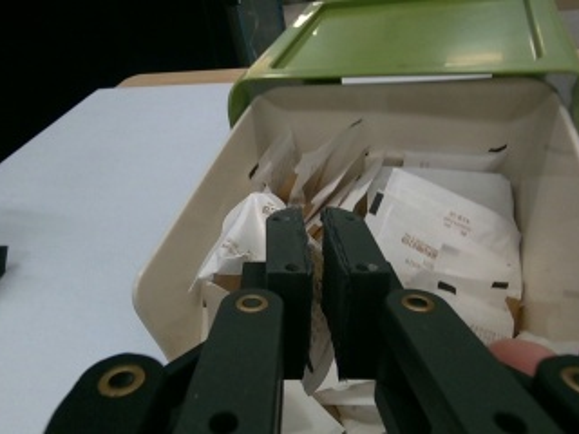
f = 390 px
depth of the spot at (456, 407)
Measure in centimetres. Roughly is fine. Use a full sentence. The depth of the spot at (456, 407) is 5 centimetres.
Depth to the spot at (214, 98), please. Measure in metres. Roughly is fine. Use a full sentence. From where the picture was taken, the spot at (214, 98) is about 0.49 metres away.
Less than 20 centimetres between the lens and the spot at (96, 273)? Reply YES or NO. NO
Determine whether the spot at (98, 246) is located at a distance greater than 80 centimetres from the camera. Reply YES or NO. NO
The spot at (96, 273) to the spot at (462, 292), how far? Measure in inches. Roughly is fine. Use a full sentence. The segment joining the spot at (96, 273) and the spot at (462, 292) has a length of 10 inches.
